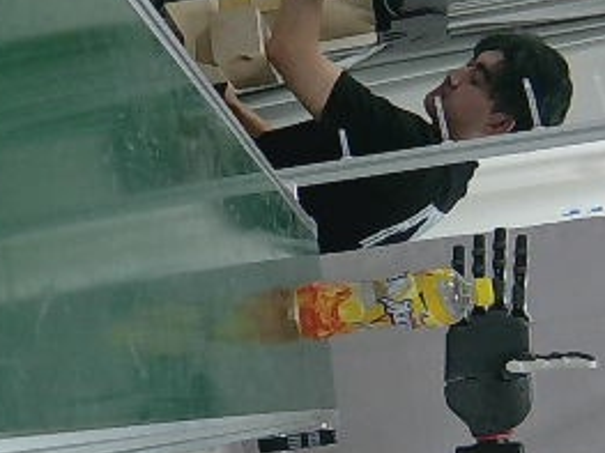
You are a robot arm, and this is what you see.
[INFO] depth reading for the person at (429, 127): 198 centimeters
